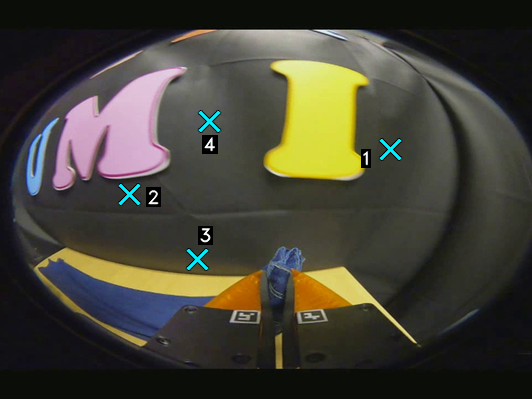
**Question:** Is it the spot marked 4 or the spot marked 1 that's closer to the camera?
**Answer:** spot marked 4

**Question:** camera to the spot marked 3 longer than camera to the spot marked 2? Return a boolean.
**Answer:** true

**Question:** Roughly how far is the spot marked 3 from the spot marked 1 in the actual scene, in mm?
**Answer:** 520

